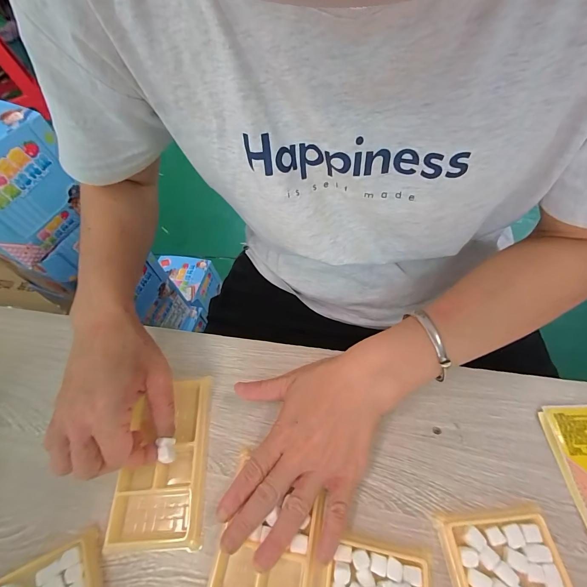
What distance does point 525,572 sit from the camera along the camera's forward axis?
217mm

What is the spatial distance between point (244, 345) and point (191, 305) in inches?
21.12

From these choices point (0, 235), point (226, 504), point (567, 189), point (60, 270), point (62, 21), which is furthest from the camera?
point (60, 270)

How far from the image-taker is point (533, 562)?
21.9 cm

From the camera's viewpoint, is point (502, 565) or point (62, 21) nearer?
point (62, 21)

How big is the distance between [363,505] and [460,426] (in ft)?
0.35

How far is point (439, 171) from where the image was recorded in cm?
19.8

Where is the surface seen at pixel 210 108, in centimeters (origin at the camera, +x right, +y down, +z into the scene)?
(-5.3, -11.9, 20.2)

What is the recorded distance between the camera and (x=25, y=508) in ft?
0.92

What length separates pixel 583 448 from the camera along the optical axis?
0.835 ft

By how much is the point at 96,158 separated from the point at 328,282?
0.25 m

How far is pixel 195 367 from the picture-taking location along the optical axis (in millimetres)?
333

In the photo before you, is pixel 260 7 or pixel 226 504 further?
pixel 226 504

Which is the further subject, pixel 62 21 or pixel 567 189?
pixel 567 189

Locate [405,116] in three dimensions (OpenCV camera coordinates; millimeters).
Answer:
(67, -106, 189)

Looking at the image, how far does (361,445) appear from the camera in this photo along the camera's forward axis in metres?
0.24

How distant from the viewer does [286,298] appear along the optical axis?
18.38 inches

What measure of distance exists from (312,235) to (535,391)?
0.25 meters

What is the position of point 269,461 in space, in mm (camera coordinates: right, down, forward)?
(-19, 134, 252)

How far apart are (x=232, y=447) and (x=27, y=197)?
386mm

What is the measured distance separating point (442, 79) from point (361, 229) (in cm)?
11.7

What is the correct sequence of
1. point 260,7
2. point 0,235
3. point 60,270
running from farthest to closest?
point 60,270, point 0,235, point 260,7

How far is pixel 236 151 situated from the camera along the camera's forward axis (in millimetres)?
219
